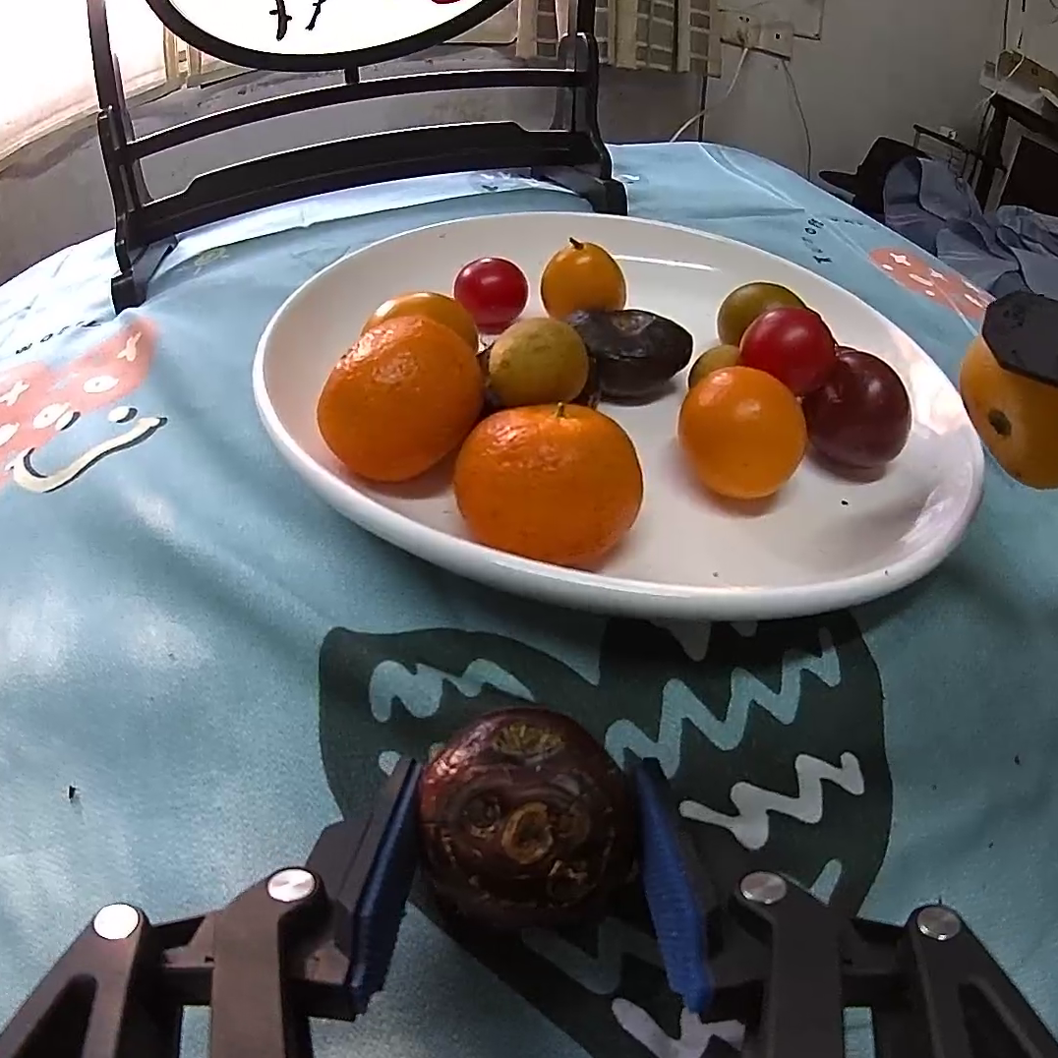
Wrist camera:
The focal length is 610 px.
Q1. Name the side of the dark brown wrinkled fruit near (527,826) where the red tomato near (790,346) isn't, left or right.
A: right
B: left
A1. B

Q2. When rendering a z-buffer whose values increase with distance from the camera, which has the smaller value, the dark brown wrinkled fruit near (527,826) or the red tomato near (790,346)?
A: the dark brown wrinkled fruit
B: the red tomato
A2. A

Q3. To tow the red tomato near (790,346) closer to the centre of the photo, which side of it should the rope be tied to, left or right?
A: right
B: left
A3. B

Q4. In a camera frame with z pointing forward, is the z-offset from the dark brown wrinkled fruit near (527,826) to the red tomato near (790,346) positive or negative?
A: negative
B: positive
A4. B

